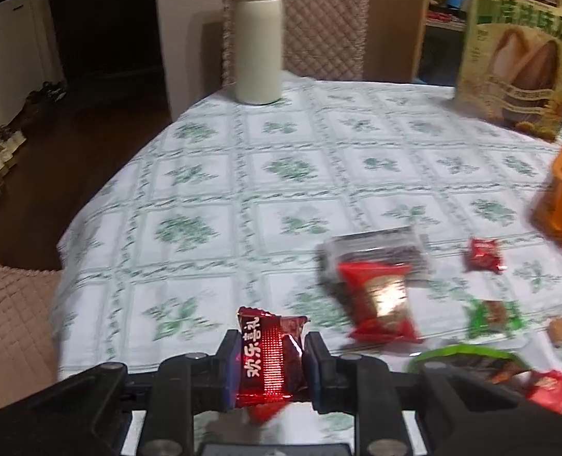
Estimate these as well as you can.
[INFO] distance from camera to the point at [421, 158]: 17 inches.
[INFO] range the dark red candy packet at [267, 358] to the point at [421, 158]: 14 inches.
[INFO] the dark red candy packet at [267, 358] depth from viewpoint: 5 inches.
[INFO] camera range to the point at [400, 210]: 14 inches.
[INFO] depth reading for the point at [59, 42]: 96 inches.
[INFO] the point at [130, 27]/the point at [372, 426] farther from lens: The point at [130, 27].
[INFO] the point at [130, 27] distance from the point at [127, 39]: 4 inches.
